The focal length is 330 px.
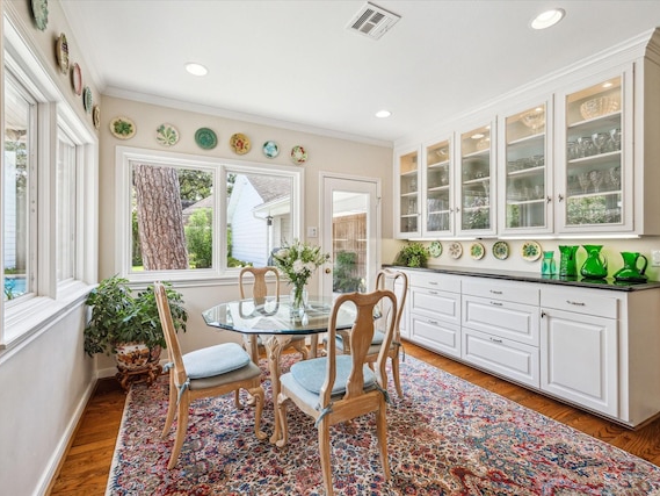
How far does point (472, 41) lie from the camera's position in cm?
219

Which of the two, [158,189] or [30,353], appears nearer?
[30,353]

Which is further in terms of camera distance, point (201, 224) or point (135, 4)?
point (201, 224)

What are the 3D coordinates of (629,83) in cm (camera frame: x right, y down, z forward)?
(204, -112, 222)

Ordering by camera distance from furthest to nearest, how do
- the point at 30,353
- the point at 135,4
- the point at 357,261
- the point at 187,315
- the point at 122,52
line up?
1. the point at 357,261
2. the point at 187,315
3. the point at 122,52
4. the point at 135,4
5. the point at 30,353

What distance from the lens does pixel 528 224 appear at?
113 inches

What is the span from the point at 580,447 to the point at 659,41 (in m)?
2.64

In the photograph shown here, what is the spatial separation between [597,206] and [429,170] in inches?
71.2

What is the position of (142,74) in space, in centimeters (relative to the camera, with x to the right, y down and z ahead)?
(-153, -141, 268)

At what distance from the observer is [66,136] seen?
7.92ft

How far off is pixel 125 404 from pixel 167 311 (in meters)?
1.28

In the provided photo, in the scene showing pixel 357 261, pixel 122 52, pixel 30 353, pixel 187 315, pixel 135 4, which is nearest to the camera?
pixel 30 353

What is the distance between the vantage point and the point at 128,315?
2.53 metres

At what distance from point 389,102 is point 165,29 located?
196cm

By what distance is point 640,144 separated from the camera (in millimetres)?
2173

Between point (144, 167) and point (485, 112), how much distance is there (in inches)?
133

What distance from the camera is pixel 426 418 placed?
2221 mm

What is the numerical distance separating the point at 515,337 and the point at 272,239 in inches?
102

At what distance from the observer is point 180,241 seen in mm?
3324

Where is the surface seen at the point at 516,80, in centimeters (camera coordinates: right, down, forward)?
(157, -141, 274)

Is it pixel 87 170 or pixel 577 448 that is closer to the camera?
pixel 577 448

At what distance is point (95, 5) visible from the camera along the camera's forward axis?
74.2 inches

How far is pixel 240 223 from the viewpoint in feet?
11.8
